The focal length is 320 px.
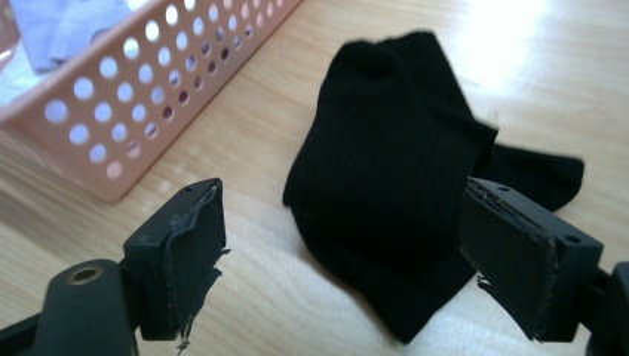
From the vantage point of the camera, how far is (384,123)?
5.75 inches

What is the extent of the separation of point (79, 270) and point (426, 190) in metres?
0.116

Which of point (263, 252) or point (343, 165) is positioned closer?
point (343, 165)

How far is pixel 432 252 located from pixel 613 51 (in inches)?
9.62

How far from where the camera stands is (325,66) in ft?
0.809

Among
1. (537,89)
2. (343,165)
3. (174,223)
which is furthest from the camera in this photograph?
(537,89)

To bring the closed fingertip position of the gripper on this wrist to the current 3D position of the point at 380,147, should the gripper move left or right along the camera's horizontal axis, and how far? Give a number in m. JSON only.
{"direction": "right", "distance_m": 0.020}

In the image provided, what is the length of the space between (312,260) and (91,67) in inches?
5.40

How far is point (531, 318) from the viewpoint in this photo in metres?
0.066

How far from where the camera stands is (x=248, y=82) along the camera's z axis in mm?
241

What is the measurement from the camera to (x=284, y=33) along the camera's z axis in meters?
0.270

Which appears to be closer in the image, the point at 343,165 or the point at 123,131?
the point at 343,165

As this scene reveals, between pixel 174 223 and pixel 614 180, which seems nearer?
pixel 174 223

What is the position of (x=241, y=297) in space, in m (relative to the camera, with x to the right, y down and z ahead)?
(-0.036, 0.060, 0.161)

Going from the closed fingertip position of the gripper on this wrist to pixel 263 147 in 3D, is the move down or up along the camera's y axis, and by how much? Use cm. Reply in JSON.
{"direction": "up", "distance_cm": 2.6}

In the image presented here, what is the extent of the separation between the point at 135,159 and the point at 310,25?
0.178 metres

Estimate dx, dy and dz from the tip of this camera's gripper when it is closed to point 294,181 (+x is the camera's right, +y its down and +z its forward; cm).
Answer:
(-1.7, -0.5, 2.7)

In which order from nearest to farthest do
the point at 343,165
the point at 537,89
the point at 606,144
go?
the point at 343,165 < the point at 606,144 < the point at 537,89

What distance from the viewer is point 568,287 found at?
61 millimetres

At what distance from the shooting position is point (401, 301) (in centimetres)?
14.8

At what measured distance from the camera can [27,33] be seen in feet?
0.817

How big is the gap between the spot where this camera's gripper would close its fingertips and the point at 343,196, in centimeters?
2.3

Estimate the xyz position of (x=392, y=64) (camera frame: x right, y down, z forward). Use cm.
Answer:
(3.9, -5.6, 15.9)

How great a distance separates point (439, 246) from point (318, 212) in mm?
52

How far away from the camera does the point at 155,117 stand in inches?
7.38

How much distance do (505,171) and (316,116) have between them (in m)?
0.113

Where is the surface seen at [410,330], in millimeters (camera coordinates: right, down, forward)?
(43, 69, 145)
